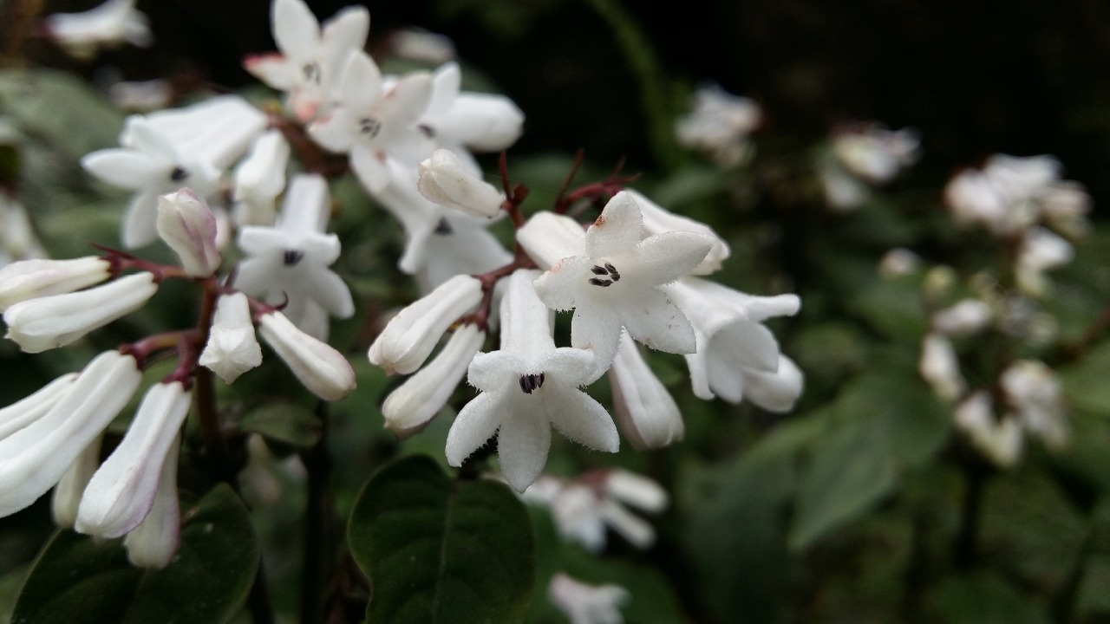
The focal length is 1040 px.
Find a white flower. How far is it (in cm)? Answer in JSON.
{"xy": [528, 393], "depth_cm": 7.7}
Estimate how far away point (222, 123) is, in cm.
9.6
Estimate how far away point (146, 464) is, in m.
0.074
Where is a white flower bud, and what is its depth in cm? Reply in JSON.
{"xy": [159, 520], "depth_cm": 7.5}
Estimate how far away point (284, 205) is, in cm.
9.2
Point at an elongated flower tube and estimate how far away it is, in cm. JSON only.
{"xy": [134, 465], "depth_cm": 7.3}
